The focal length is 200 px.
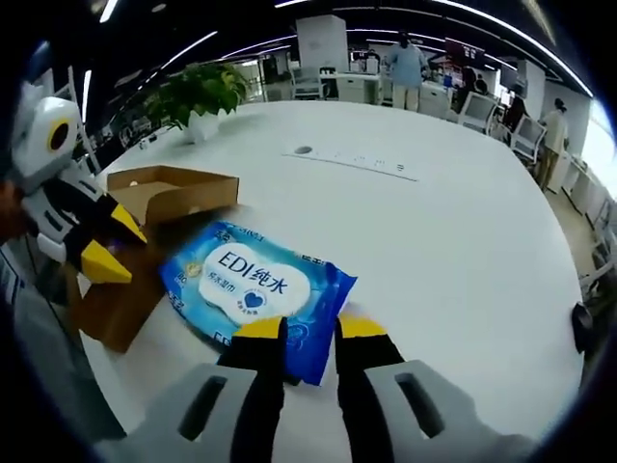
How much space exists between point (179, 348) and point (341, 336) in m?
0.188

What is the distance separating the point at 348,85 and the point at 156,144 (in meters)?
2.639

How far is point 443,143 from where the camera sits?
1.451 ft

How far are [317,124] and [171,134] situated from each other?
92.3cm

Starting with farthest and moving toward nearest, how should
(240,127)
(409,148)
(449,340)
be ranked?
1. (240,127)
2. (409,148)
3. (449,340)

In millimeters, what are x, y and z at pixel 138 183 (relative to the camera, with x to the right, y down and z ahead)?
(-403, -104, 344)

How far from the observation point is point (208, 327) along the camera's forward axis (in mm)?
138

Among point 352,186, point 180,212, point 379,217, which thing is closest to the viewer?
point 180,212

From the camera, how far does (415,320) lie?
0.536 feet

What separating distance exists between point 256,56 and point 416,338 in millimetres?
6672

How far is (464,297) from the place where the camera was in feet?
0.550

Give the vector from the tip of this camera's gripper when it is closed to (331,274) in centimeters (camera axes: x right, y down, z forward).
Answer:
(0.7, -1.6, 4.1)

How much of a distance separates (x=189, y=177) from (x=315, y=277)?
31.8 cm

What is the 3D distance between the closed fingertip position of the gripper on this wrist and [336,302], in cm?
2.2

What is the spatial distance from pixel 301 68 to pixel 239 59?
11.707ft

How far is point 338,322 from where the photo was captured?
0.323 ft

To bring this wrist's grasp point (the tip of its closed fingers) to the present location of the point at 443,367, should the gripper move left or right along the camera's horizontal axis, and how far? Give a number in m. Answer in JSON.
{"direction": "right", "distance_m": 0.114}

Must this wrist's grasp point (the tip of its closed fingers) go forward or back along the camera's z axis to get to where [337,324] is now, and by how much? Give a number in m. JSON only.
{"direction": "back", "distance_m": 0.029}

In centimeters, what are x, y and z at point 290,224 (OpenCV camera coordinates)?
(-2.5, -0.5, 27.1)

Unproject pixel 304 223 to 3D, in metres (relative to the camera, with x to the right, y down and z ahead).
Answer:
(-0.007, -0.006, 0.270)

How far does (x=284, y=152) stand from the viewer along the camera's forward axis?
43.2 cm

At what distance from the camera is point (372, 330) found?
84 mm

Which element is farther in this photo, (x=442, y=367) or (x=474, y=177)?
(x=474, y=177)

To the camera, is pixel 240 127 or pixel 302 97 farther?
pixel 302 97

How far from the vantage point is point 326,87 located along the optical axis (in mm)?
2686

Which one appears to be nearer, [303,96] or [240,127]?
[240,127]

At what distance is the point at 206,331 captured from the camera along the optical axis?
0.135 meters
